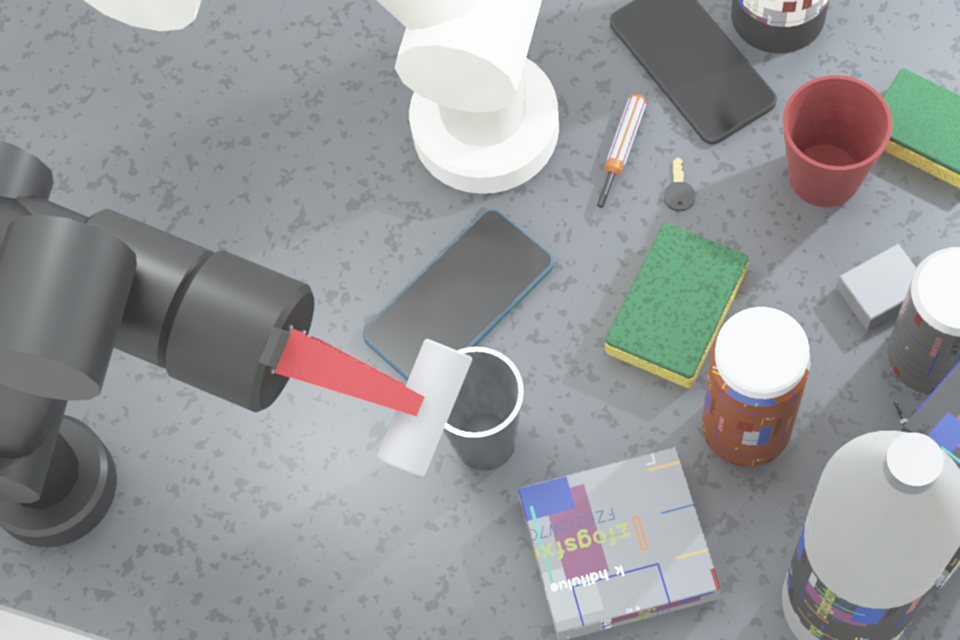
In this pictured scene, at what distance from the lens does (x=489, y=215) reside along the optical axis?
1.377 metres

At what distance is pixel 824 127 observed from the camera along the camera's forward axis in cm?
136.8

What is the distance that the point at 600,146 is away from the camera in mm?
1403

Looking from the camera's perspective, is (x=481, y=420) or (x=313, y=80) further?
(x=313, y=80)

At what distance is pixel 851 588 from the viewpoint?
1.068m

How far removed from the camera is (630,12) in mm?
1440

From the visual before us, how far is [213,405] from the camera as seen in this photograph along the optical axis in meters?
1.340

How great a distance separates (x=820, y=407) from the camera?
1.307 meters

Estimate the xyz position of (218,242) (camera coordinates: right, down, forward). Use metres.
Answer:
(-0.204, -0.060, 1.393)

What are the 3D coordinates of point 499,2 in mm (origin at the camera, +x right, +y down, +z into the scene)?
(13, -219, 1233)

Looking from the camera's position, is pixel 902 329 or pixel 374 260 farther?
pixel 374 260

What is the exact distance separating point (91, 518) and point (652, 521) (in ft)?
1.324

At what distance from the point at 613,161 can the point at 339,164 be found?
217 millimetres

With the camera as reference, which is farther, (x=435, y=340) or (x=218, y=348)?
(x=435, y=340)

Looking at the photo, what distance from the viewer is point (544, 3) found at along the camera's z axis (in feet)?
4.784

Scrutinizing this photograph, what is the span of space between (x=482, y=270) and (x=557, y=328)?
73mm

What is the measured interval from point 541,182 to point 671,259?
129 millimetres
